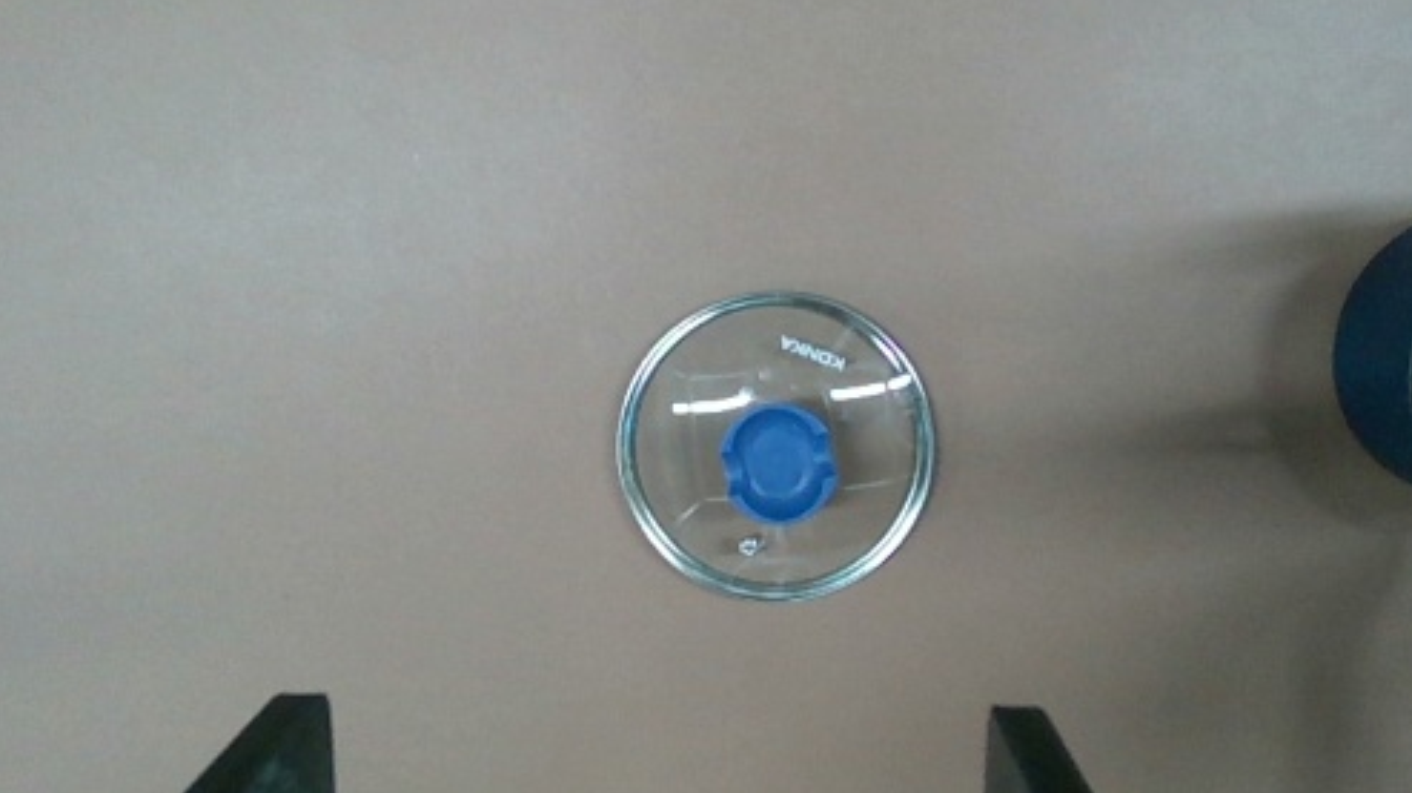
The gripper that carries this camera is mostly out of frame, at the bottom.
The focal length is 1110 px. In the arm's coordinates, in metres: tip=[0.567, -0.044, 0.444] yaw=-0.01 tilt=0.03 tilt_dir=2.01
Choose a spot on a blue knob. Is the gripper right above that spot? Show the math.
Blue knob: pixel (774, 450)
Spot straight below the gripper: (724, 412)
Error right in the image ≈ 0.026 m
Error up in the image ≈ -0.014 m
Image right, in the arm's axes = (cos(yaw), sin(yaw)) = (cos(-0.01), sin(-0.01)) = (1.000, -0.010)
Image up, in the arm's axes = (-sin(yaw), cos(yaw)) = (0.010, 1.000)
Move = error right · image right + error up · image up = 0.026 · (1.000, -0.010) + (-0.014) · (0.010, 1.000) = (0.026, -0.014) m
New position = tip + move = (0.567, -0.044) + (0.026, -0.014) = (0.593, -0.058) m
Distance to move = √(0.026² + (-0.014)²) = 0.030 m
Lined up (within 0.02 m)? 0.030 ≥ 0.02, so no
